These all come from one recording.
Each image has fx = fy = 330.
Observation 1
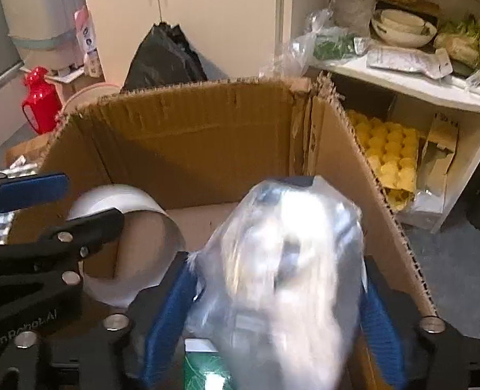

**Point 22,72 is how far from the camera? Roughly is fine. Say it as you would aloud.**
one thousand one hundred ninety-eight millimetres

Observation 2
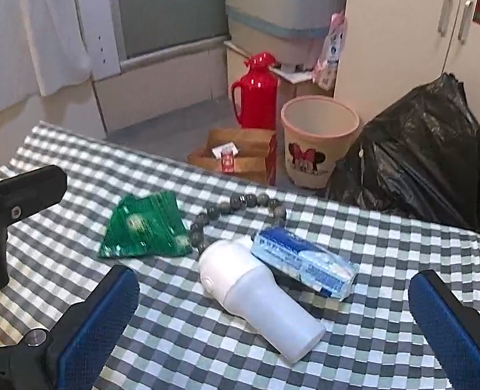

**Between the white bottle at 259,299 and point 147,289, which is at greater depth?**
point 147,289

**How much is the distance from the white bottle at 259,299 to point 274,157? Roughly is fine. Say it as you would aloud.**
six hundred fifty-three millimetres

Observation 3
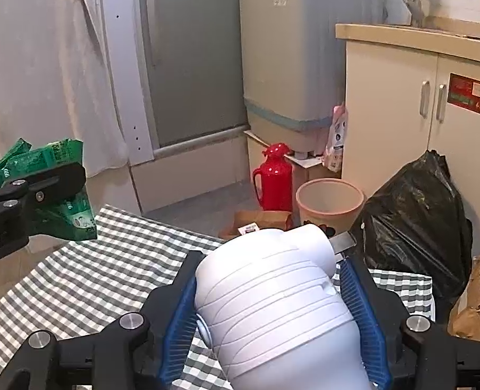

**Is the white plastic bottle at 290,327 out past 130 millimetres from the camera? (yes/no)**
no

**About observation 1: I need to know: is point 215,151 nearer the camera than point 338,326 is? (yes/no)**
no

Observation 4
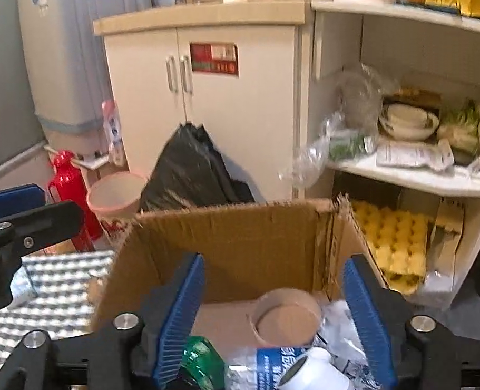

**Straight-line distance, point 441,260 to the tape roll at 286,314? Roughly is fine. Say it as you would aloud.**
seven hundred forty-seven millimetres

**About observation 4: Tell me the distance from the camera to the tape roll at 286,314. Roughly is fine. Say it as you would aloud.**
three hundred seventy-two millimetres

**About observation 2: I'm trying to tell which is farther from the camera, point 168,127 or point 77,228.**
point 168,127

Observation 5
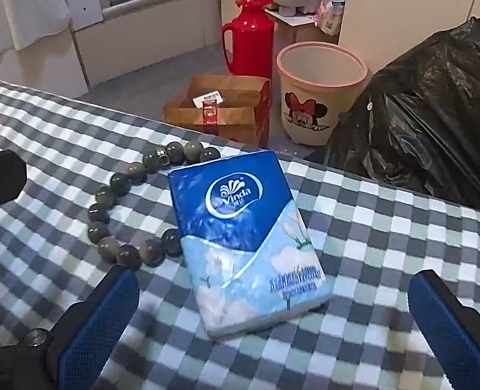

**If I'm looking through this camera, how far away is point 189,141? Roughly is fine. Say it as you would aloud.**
one hundred ninety-nine millimetres

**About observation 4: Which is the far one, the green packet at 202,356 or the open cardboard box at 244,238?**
the open cardboard box

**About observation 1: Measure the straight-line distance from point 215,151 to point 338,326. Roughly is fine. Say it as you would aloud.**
two hundred twenty-three millimetres

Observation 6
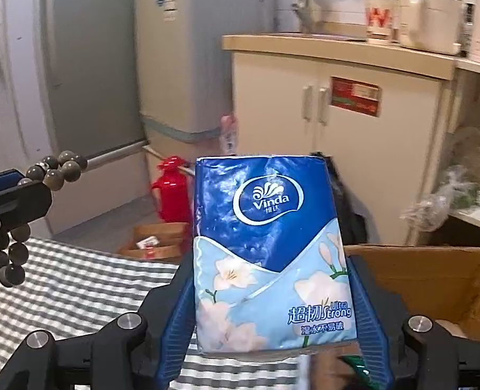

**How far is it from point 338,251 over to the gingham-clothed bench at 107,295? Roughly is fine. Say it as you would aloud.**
four hundred sixteen millimetres

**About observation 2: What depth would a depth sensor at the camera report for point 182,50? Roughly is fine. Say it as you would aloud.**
one thousand two hundred thirty-nine millimetres

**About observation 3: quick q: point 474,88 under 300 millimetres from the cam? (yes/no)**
no

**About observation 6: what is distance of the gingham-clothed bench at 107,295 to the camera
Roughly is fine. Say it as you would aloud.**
four hundred twenty-nine millimetres

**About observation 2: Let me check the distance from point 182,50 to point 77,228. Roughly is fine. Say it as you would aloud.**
one thousand one hundred forty-two millimetres

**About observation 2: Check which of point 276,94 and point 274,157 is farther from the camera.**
point 276,94

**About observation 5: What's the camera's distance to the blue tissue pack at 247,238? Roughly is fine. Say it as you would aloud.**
one hundred twenty-eight millimetres

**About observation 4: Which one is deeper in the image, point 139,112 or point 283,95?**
point 139,112

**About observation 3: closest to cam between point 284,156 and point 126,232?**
point 126,232

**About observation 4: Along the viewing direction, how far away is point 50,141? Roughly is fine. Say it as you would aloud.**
one thousand three hundred two millimetres

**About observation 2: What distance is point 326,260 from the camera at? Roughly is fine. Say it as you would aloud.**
two hundred eight millimetres

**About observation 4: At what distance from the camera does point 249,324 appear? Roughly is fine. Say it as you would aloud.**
three hundred sixty-seven millimetres

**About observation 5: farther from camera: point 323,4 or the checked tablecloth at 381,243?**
point 323,4

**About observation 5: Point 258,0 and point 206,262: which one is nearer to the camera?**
point 206,262

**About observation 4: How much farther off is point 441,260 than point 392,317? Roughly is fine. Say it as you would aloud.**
seven hundred seventy-eight millimetres

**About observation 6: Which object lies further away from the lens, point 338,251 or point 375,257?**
point 375,257

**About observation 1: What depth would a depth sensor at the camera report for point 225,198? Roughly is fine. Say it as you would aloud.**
three hundred forty-three millimetres

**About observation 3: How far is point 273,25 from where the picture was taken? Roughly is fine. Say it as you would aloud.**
one thousand sixty-one millimetres

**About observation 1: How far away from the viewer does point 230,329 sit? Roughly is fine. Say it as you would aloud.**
one hundred five millimetres

